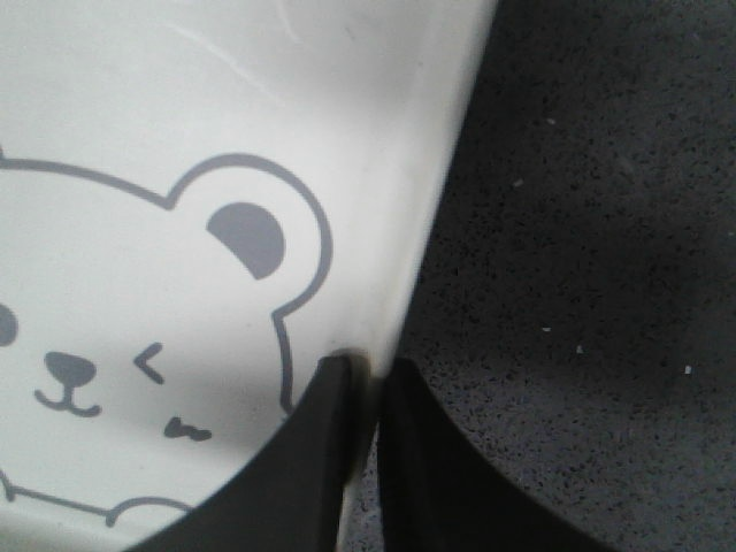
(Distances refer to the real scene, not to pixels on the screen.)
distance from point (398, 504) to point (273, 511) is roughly 1.9 cm
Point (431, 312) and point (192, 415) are 10.7 cm apart.
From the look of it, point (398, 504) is 7.7 cm from the camera.
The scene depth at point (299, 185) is 10.7 cm.
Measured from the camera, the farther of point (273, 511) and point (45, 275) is point (45, 275).
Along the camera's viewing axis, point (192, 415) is 12.2 cm out.
